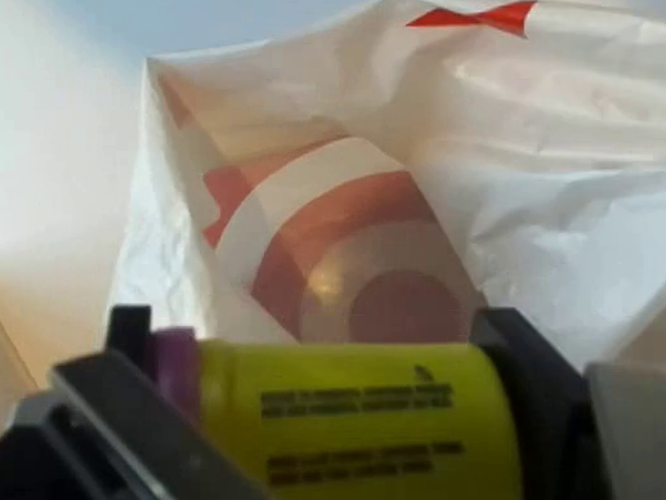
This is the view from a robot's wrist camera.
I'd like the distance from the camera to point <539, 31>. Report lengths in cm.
Approx. 33.2 cm
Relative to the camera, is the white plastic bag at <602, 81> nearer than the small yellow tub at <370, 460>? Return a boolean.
False
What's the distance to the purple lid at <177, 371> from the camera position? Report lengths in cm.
Approx. 13.6 cm
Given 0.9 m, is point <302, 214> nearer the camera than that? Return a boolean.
True
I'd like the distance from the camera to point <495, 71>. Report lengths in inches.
Approx. 13.8 in
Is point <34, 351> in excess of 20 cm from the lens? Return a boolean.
True
